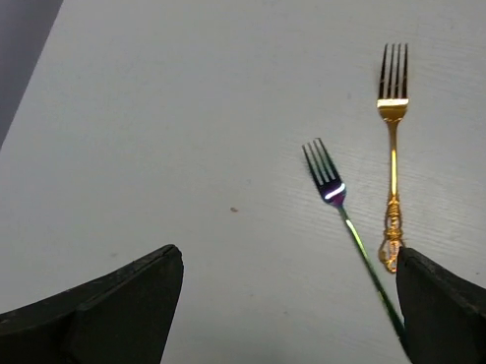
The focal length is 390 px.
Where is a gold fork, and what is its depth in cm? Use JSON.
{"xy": [393, 100], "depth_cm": 35.9}
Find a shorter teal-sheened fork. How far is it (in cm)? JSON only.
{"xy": [332, 188], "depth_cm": 34.9}
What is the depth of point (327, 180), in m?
0.352
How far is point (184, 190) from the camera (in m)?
0.364
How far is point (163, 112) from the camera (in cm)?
37.8
